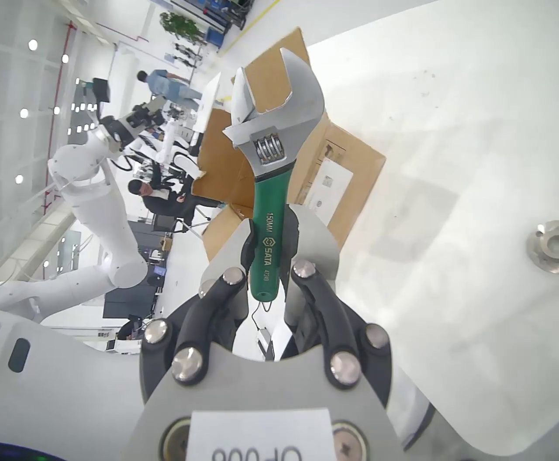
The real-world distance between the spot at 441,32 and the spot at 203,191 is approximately 601 millimeters.
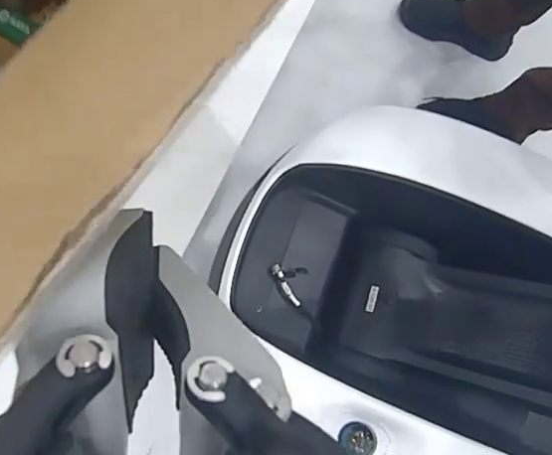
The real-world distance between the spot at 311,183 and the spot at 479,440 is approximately 422 millimeters.
